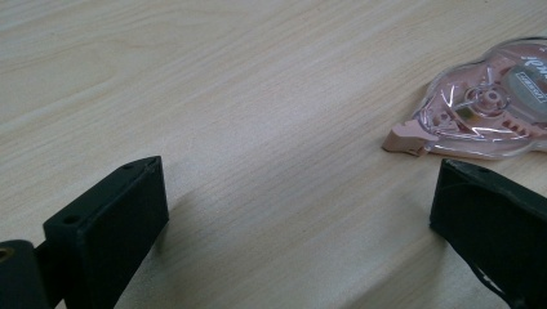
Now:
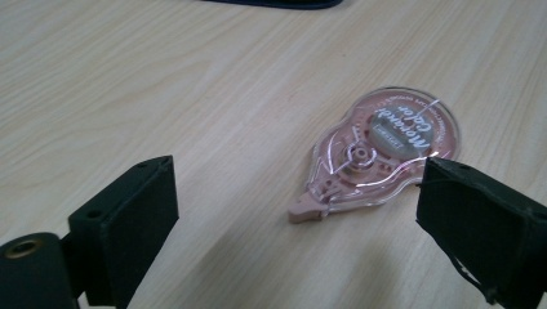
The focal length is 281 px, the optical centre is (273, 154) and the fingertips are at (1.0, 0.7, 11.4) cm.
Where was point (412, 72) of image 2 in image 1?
out of view
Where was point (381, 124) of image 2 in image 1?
[525, 73]
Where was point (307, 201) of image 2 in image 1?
[414, 127]
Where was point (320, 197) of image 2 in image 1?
[430, 128]
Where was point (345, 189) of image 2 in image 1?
[459, 130]
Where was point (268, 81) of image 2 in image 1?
[390, 9]
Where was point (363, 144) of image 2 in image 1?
[495, 89]
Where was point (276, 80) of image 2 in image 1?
[399, 10]
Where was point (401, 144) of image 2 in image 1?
[546, 100]
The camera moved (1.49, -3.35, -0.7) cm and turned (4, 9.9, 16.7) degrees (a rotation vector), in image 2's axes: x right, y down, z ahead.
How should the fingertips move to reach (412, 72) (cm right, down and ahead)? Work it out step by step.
In image 1: out of view, so can't triangulate
Depth ≈ 16.8 cm
Right of the camera = (x - centre x) · depth / focal length = (412 - 273) · 16.8 / 281 = 8.3 cm
Down from the camera = (y - centre y) · depth / focal length = (72 - 154) · 16.8 / 281 = -4.9 cm
From the fingertips = (right, down, depth) - fingertips = (8.3, -4.9, 16.8) - (1.0, 0.7, 11.4) = (7.3, -5.6, 5.4) cm
If I closed now, would that point be between the fingertips? no
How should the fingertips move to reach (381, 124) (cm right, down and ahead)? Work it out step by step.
In image 1: (525, 73)
Lens distortion: small
Without the rotation = (525, 73) rotated by (-4, -9.9, -16.7) degrees = (419, 49)
Shift in y = 49 - 124 = -75 px
Pixels from centre = 49 - 154 = -105 px
Depth = (focal length · move down - pixels from centre · move ahead) / shift = (281 · (-3.35) - (-105) · (-0.7)) / (-75) = (-941.35 - 73.5) / (-75) = -1014.85 / (-75) = 13.5 cm
Right of the camera = (x - centre x) · depth / focal length = (381 - 273) · 13.5 / 281 = 5.2 cm
Down from the camera = (y - centre y) · depth / focal length = (124 - 154) · 13.5 / 281 = -1.4 cm
From the fingertips = (right, down, depth) - fingertips = (5.2, -1.4, 13.5) - (1.0, 0.7, 11.4) = (4.2, -2.1, 2.1) cm
If I closed now, would that point be between the fingertips? no
